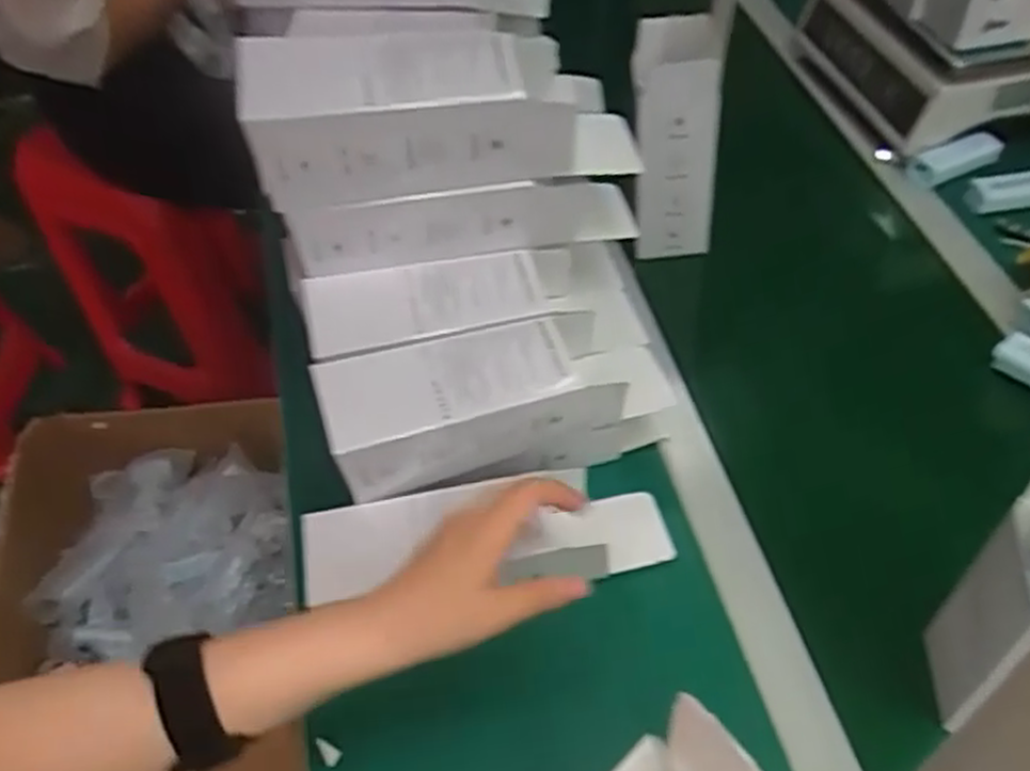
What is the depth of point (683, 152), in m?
0.750
